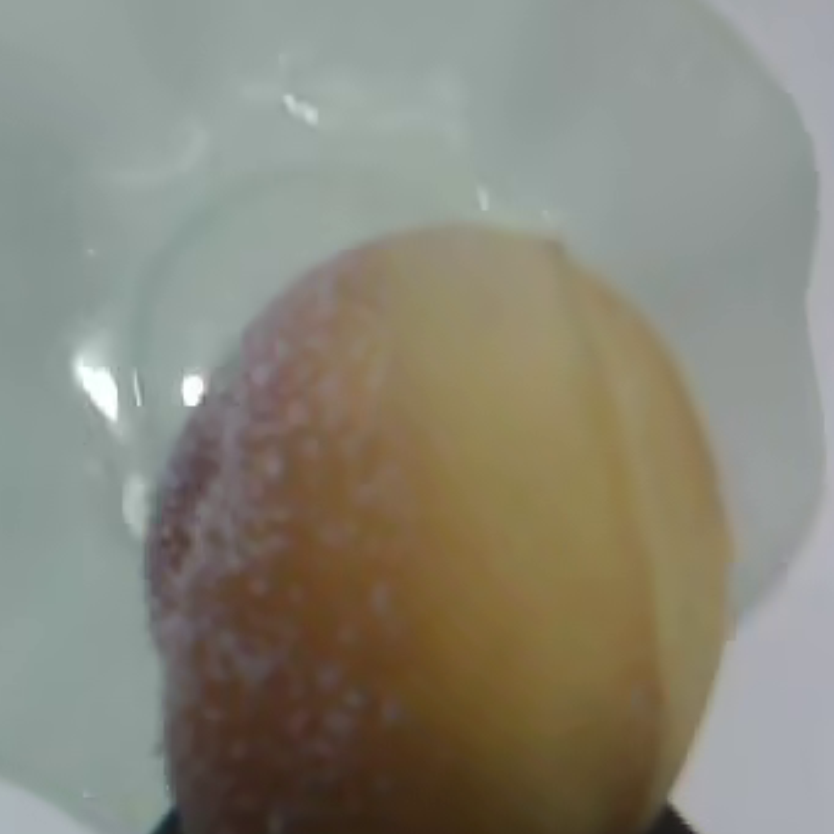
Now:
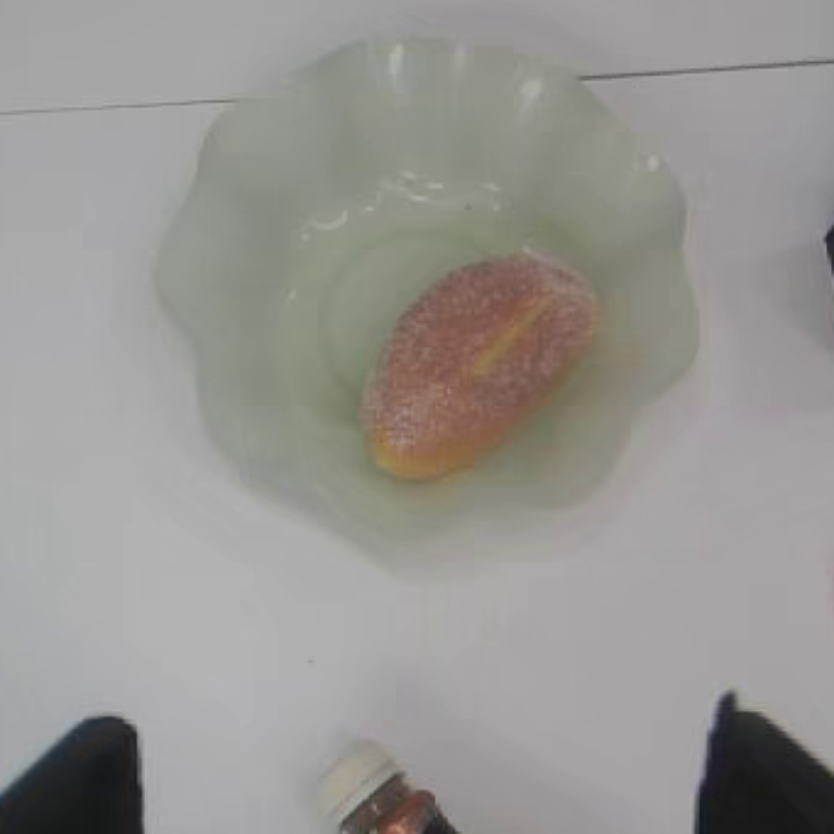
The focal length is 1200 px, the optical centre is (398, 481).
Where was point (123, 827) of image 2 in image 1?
on the gripper
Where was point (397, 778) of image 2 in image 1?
out of view
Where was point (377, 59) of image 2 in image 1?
out of view
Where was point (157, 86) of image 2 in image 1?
out of view
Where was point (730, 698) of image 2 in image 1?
out of view
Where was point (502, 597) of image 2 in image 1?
out of view
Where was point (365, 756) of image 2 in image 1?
out of view
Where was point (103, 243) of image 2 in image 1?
out of view
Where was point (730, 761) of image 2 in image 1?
on the gripper
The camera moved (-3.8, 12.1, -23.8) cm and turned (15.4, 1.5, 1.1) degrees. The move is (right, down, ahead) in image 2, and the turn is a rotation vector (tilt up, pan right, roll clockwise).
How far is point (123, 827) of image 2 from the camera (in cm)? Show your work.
In image 1: it moves with the camera, so can't triangulate
Depth ≈ 11.1 cm
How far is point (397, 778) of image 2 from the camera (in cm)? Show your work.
In image 1: out of view, so can't triangulate
Depth ≈ 44.5 cm
